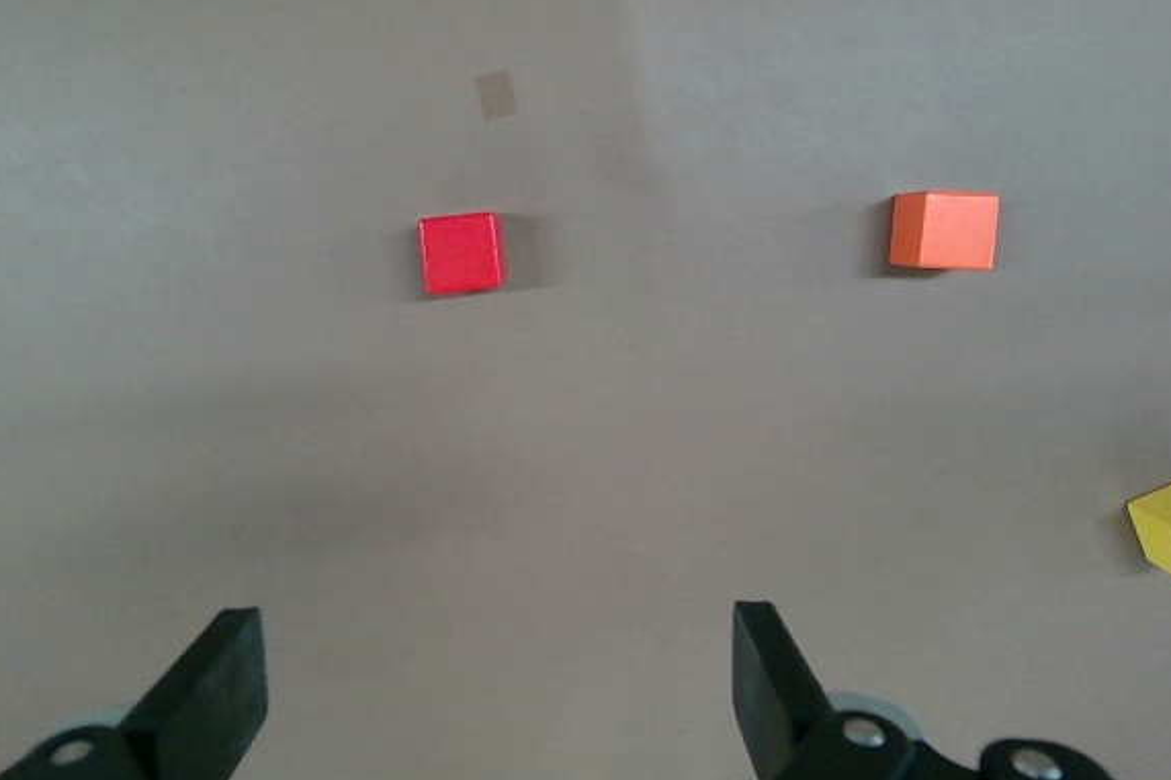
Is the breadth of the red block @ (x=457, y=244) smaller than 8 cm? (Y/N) Y
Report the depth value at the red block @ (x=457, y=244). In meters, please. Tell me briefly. Relative to the camera, the red block @ (x=457, y=244) sits at a depth of 0.509 m.
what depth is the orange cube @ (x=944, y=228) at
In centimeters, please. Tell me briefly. The orange cube @ (x=944, y=228) is at a depth of 50.3 cm.
